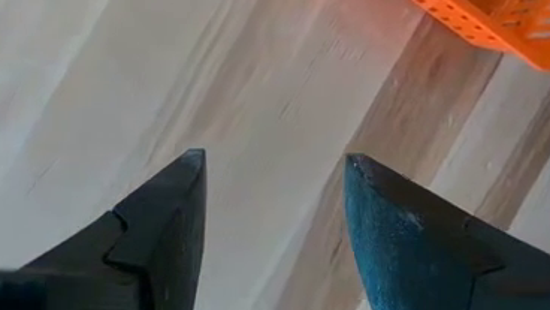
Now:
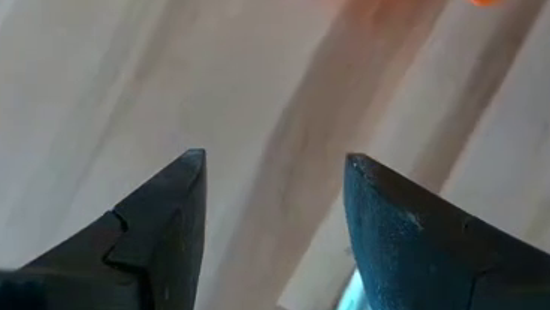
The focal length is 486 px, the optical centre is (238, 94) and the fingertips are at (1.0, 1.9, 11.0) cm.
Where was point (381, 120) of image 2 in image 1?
[437, 175]
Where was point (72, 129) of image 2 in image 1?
[127, 179]
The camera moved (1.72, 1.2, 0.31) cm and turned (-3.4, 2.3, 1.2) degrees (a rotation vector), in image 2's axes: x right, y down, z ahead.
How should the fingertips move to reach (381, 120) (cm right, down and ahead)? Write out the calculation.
Same point in image 1: (437, 175)
Lens distortion: small
With the camera's turn undone = (437, 175) rotated by (3.4, -2.3, -1.2) degrees = (414, 141)
Disparity in x = 414 - 381 = 33 px
Pixels from centre = 414 - 238 = 176 px
Depth = (focal length * move right - pixels from centre * move ahead) / disparity = (486 * 1.72 - 176 * 0.31) / 33 = (835.92 - 54.56) / 33 = 781.36 / 33 = 23.7 cm
Right of the camera = (x - centre x) * depth / focal length = (381 - 238) * 23.7 / 486 = 7.0 cm
Down from the camera = (y - centre y) * depth / focal length = (120 - 94) * 23.7 / 486 = 1.3 cm
From the fingertips = (right, down, depth) - fingertips = (7.0, 1.3, 23.7) - (1.0, 1.9, 11.0) = (6.0, -0.6, 12.7) cm
Between the fingers? no
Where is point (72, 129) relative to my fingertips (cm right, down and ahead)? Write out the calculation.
Same point in image 1: (127, 179)
Lens distortion: small
With the camera's turn undone = (127, 179) rotated by (3.4, -2.3, -1.2) degrees = (109, 153)
Disparity in x = 109 - 72 = 37 px
Pixels from centre = 109 - 238 = -129 px
Depth = (focal length * move right - pixels from centre * move ahead) / disparity = (486 * 1.72 - (-129) * 0.31) / 37 = (835.92 - (-39.99)) / 37 = 875.91 / 37 = 23.7 cm
Right of the camera = (x - centre x) * depth / focal length = (72 - 238) * 23.7 / 486 = -8.1 cm
Down from the camera = (y - centre y) * depth / focal length = (129 - 94) * 23.7 / 486 = 1.7 cm
From the fingertips = (right, down, depth) - fingertips = (-8.1, 1.7, 23.7) - (1.0, 1.9, 11.0) = (-9.1, -0.2, 12.7) cm
Between the fingers? no
